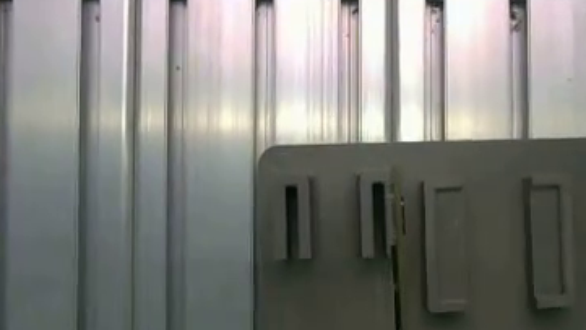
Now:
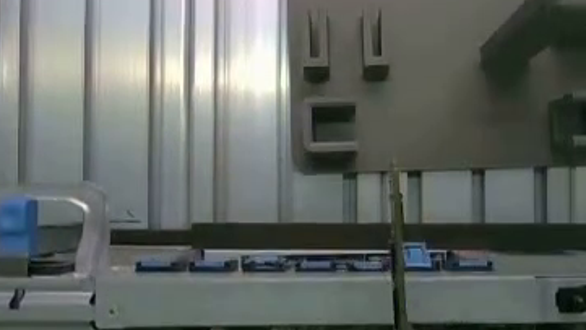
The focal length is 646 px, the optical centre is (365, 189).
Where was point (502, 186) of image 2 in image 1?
out of view
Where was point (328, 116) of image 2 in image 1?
out of view
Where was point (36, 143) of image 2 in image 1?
out of view
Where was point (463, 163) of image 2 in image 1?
out of view
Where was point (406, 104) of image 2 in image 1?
out of view
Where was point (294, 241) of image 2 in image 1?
out of view
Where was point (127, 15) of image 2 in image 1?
out of view
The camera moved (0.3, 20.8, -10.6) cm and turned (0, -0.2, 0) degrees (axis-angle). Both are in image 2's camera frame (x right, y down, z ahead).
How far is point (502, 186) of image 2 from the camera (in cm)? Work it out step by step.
In image 1: out of view, so can't triangulate
Estimated depth ≈ 39.9 cm
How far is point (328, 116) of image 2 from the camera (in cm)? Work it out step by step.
In image 1: out of view, so can't triangulate
Estimated depth ≈ 36.6 cm
